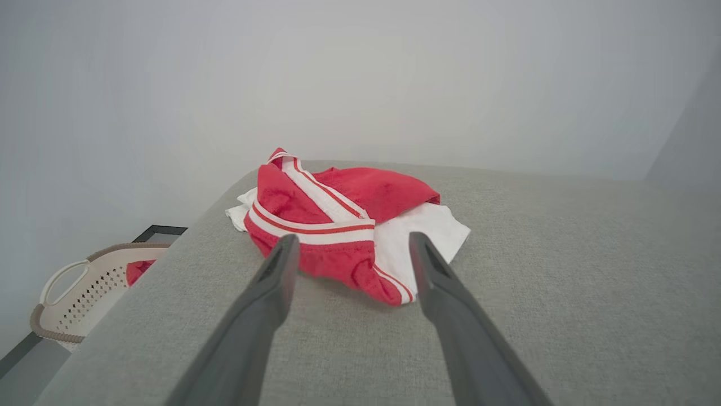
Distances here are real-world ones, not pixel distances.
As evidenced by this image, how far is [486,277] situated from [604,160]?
0.60 m

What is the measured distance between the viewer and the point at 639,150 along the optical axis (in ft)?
1.98

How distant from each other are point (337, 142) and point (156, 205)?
56.0 cm

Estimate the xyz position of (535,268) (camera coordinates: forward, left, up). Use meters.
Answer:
(0.251, -0.161, -0.066)

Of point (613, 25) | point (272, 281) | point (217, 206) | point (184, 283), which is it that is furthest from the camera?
point (613, 25)

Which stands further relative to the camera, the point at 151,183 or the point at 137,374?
the point at 151,183

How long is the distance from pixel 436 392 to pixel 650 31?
743mm

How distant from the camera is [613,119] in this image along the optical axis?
22.56 inches

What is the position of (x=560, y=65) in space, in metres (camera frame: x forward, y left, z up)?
(0.533, -0.394, 0.257)

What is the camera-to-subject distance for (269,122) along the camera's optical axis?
0.63 metres

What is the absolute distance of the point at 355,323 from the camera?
8.44 inches

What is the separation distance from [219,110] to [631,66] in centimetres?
86.4

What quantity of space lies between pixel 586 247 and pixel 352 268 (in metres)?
0.24

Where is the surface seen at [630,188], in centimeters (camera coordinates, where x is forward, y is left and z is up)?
(36.2, -36.5, 1.0)

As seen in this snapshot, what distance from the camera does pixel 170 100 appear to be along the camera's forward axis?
2.030 ft

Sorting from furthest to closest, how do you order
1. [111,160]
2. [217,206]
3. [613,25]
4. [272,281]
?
[111,160] → [613,25] → [217,206] → [272,281]

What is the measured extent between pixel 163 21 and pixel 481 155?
2.375 feet

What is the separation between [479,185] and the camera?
373mm

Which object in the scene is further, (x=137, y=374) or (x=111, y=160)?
(x=111, y=160)

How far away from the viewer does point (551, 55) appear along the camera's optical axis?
526 millimetres

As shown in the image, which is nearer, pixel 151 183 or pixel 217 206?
pixel 217 206

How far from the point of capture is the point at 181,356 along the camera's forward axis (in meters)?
0.20

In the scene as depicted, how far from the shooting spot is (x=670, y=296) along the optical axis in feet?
0.73
